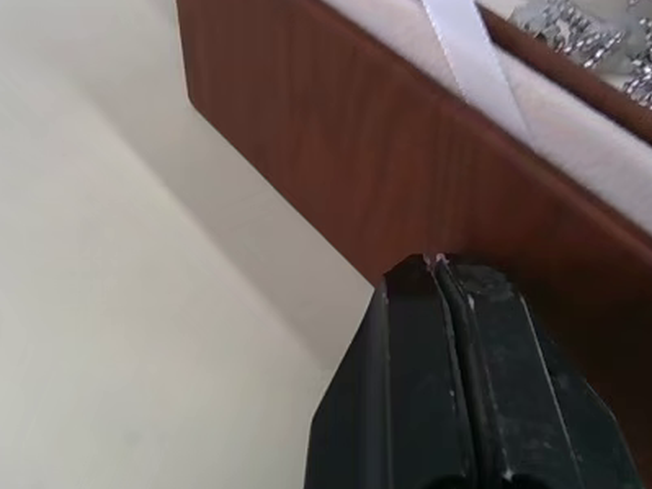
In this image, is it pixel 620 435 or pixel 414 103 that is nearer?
pixel 620 435

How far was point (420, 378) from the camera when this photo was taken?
2.48 inches

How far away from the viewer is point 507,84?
82mm

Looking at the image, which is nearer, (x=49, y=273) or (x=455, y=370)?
(x=455, y=370)

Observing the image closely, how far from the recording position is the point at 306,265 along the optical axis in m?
0.133

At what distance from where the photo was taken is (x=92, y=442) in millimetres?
109

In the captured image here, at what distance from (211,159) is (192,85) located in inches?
0.85

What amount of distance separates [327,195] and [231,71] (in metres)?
0.036

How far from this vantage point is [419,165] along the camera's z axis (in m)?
0.098

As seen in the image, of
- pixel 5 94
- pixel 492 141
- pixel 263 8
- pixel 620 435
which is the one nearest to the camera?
pixel 620 435

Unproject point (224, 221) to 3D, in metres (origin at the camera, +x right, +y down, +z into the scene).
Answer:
(-0.021, -0.005, 0.140)

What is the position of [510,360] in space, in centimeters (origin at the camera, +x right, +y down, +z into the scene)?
(1.9, 1.2, 6.6)

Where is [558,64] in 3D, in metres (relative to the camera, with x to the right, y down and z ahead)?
(0.030, -0.024, 0.082)

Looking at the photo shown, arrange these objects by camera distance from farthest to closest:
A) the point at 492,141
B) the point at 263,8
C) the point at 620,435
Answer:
the point at 263,8 > the point at 492,141 > the point at 620,435

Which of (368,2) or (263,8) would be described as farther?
(263,8)

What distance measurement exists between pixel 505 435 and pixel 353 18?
70 mm

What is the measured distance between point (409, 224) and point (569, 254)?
0.033 metres

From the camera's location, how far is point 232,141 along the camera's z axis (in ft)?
0.508

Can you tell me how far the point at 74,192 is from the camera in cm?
14.5

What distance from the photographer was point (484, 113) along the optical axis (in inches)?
3.34

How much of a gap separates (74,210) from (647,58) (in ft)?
0.441

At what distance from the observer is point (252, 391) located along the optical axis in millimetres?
115
